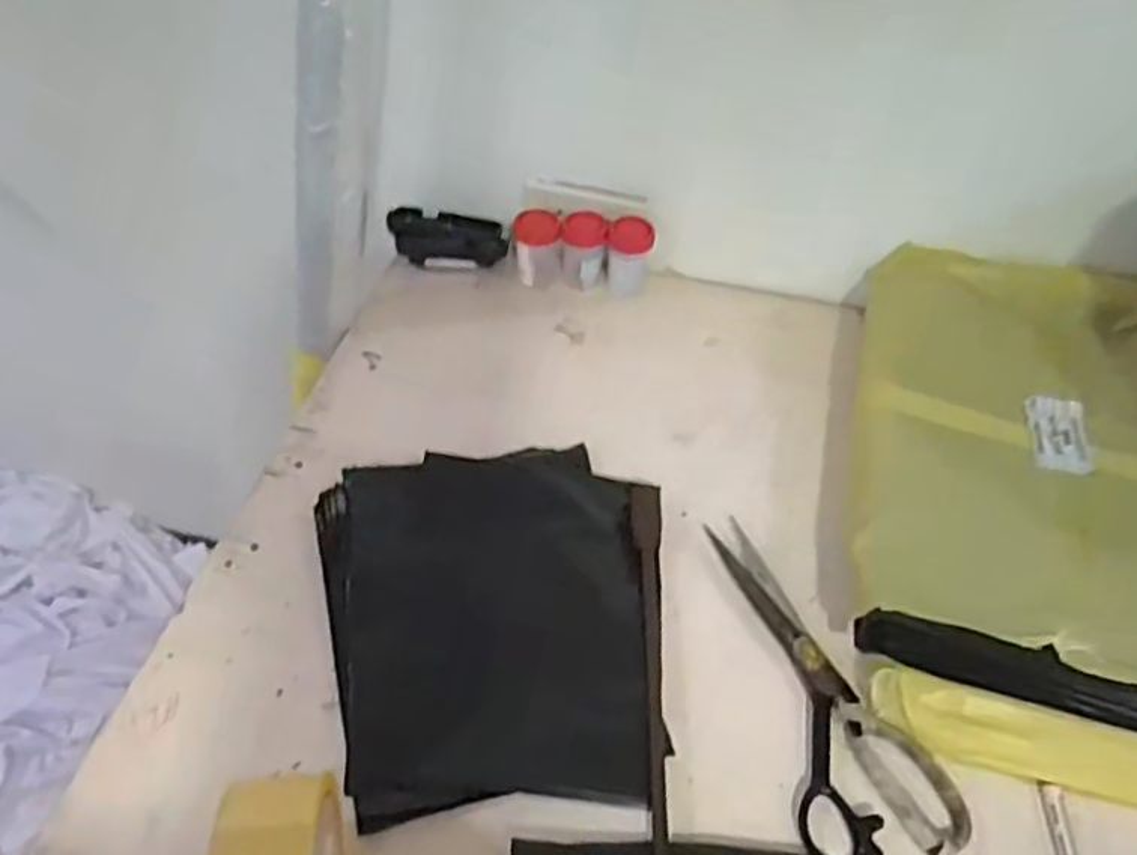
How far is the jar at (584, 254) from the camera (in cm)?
79.8
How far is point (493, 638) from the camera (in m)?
0.58
